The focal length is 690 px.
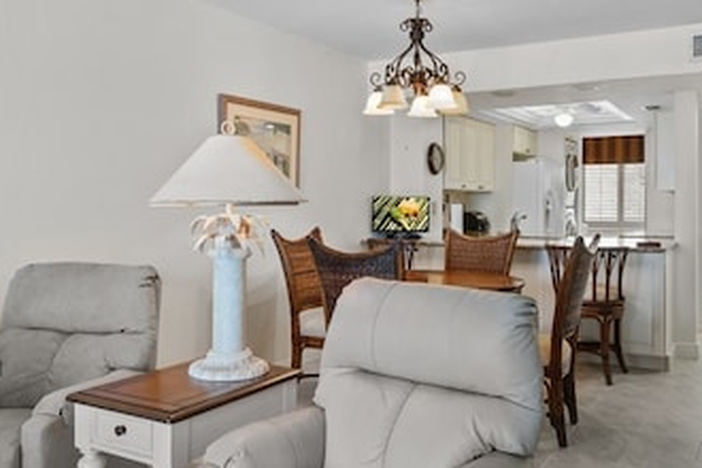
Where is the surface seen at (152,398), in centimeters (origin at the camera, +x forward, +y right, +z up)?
(216, -60, -50)

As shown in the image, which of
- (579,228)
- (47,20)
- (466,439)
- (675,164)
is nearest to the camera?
(466,439)

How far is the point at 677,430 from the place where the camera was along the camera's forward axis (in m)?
3.64

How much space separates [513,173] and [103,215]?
5.51 meters

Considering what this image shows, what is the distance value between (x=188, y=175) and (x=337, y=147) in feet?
10.1

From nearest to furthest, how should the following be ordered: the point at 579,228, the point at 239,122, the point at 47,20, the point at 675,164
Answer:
the point at 47,20
the point at 239,122
the point at 675,164
the point at 579,228

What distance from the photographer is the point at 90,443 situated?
2.24 metres

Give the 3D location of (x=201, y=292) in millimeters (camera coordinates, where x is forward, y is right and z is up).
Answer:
(4221, -893, -349)

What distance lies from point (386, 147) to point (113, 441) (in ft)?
13.5

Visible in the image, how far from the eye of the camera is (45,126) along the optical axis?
3.38 m

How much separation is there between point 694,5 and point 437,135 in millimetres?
2504

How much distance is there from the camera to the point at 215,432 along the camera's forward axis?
219 cm

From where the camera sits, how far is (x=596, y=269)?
4927mm

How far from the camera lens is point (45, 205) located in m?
3.39

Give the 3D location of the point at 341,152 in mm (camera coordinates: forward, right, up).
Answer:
(5386, -65, 644)

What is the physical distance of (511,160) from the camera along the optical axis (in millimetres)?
8069

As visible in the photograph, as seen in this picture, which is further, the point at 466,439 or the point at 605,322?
the point at 605,322

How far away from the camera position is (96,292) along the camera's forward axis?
2851 mm

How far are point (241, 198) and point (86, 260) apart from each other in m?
1.70

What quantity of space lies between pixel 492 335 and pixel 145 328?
1.50 m

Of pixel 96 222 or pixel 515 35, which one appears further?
pixel 515 35

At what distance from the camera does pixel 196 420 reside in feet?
6.95

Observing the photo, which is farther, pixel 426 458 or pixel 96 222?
pixel 96 222
